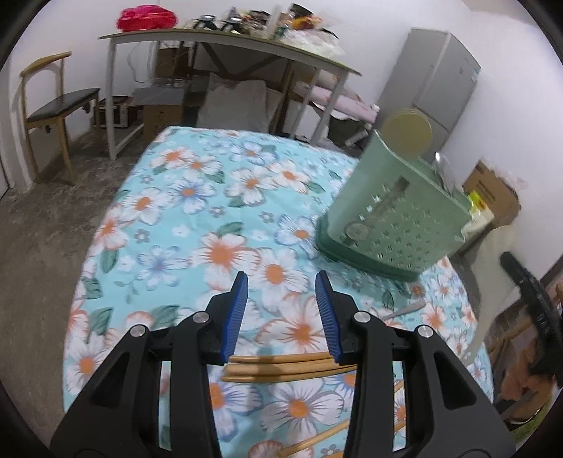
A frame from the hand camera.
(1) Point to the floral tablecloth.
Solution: [197, 211]
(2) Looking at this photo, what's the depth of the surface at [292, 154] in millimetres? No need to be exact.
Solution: Approx. 353 mm.
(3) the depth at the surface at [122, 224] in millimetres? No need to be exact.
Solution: Approx. 184 mm.
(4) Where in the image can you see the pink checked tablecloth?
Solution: This image doesn't seem to have a pink checked tablecloth in it.
